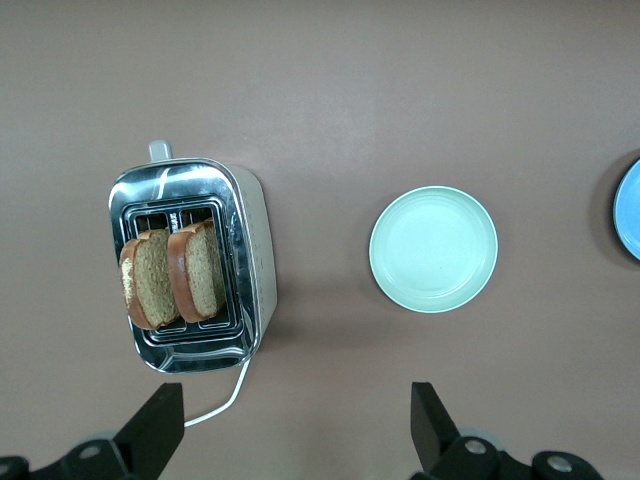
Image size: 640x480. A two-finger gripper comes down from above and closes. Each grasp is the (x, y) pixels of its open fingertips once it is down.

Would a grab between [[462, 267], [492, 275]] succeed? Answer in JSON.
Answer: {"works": true}

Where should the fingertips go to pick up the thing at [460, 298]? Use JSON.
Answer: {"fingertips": [[459, 256], [506, 252]]}

